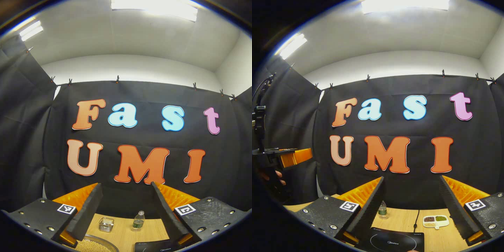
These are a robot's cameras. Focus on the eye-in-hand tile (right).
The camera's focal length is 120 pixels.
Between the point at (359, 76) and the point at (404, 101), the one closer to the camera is the point at (404, 101).
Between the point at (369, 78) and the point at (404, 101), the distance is 22.9 inches.
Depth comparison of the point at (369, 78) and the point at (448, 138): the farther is the point at (369, 78).
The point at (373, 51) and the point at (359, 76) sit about 32.9 inches from each other.
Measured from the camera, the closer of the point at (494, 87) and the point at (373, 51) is the point at (494, 87).
